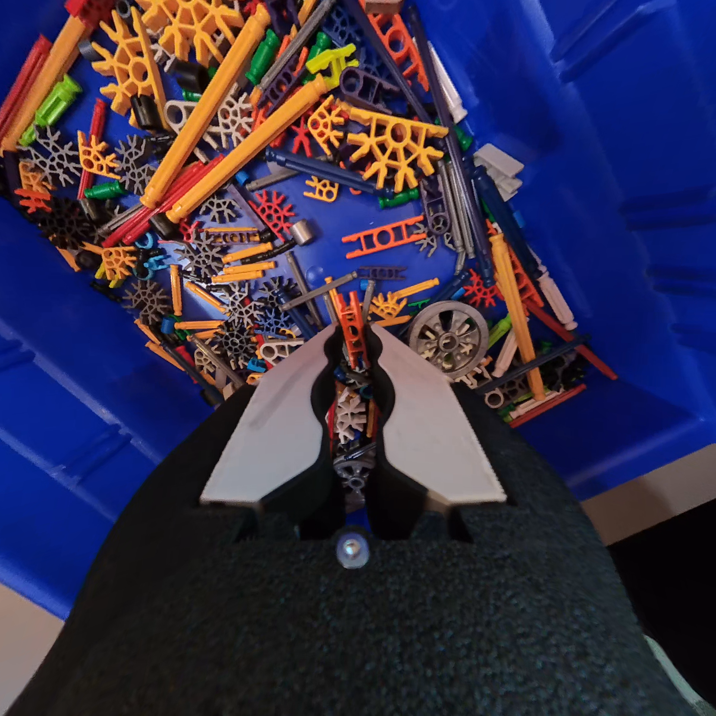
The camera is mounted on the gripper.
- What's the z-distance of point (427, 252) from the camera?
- about 144 mm
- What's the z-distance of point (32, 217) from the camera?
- about 141 mm
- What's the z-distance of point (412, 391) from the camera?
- about 92 mm
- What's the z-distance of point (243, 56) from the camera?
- about 113 mm
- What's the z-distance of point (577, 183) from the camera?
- about 99 mm
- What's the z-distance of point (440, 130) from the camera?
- about 114 mm
